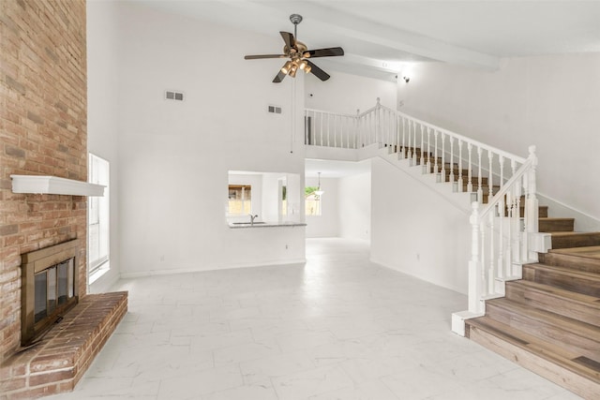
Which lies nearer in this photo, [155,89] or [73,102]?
[73,102]

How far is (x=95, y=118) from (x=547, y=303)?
18.6 feet

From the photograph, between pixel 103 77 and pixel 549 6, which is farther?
pixel 103 77

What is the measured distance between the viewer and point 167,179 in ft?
18.9

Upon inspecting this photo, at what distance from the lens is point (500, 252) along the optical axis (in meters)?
3.38

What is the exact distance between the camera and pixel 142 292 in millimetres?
4598

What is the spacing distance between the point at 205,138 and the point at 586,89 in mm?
6140

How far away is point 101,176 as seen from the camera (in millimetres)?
4918

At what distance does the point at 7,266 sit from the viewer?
219 cm

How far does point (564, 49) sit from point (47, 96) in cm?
639

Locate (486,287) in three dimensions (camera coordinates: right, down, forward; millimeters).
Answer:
(2129, 997, 3492)

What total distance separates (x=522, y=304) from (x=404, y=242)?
9.56 feet

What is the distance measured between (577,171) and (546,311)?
2.64 metres

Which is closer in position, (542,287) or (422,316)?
(542,287)

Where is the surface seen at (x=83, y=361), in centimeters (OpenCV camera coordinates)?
(-171, 127, 241)

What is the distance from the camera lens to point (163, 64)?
18.9ft

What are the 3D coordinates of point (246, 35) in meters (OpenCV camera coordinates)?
(-1.12, -3.44, 6.37)

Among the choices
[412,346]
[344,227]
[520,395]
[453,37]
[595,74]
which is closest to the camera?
[520,395]

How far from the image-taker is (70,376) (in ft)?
7.27

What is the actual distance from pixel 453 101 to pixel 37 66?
22.4 feet

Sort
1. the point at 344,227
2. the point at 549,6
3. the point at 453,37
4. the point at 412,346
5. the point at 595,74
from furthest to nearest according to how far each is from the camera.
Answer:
1. the point at 344,227
2. the point at 453,37
3. the point at 595,74
4. the point at 549,6
5. the point at 412,346

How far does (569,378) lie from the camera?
7.36ft

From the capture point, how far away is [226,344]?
9.72ft
